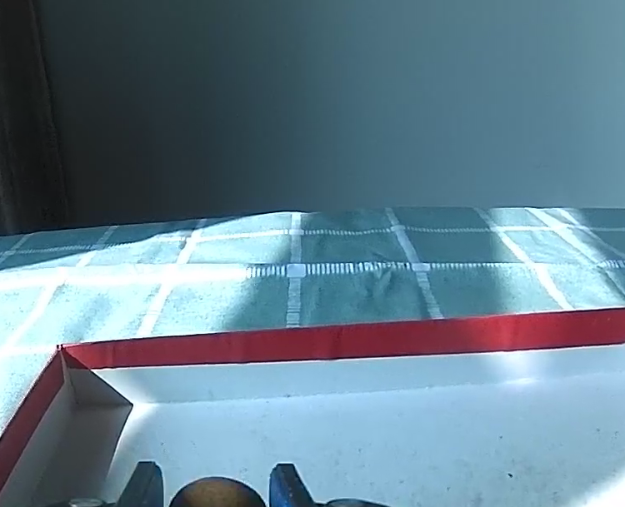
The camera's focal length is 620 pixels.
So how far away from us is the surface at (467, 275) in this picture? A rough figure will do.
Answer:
about 17 inches
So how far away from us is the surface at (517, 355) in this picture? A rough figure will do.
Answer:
about 12 inches
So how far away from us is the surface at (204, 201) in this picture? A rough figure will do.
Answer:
about 48 inches
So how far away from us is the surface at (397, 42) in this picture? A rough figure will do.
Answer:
about 41 inches
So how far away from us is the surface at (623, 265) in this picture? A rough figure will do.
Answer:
about 18 inches
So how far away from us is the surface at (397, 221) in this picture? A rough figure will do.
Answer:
about 22 inches
